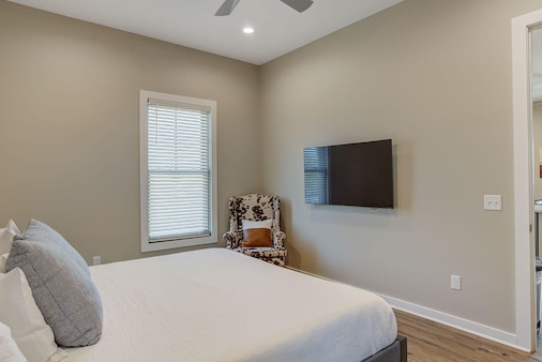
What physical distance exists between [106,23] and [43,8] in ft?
1.89

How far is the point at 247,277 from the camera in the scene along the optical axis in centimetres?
228

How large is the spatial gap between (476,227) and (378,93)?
158 cm

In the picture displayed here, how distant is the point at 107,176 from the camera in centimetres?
363

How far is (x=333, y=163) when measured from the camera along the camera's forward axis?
12.5 ft

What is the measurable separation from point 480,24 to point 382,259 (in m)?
2.29

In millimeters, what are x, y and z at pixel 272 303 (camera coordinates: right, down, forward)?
(7, 676, 1809)

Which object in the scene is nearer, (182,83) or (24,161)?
(24,161)

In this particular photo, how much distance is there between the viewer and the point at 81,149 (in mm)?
3477

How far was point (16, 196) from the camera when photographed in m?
3.12

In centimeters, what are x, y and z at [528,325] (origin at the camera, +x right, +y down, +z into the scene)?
(191, 107, 249)

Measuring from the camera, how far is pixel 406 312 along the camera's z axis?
325 centimetres

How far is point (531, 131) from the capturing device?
2500mm

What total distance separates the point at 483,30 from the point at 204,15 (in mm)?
2574

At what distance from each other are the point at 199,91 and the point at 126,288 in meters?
2.94

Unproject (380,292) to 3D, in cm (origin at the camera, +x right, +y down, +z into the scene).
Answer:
(115, 118, 349)

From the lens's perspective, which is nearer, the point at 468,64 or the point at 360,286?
the point at 468,64

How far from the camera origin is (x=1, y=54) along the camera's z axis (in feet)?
10.0

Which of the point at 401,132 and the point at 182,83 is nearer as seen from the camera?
the point at 401,132

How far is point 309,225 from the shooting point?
14.0ft

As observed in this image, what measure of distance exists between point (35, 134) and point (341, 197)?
3269 mm

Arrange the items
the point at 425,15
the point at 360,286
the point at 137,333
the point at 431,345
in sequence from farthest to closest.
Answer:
the point at 360,286
the point at 425,15
the point at 431,345
the point at 137,333

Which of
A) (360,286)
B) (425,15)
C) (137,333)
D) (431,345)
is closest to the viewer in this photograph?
(137,333)
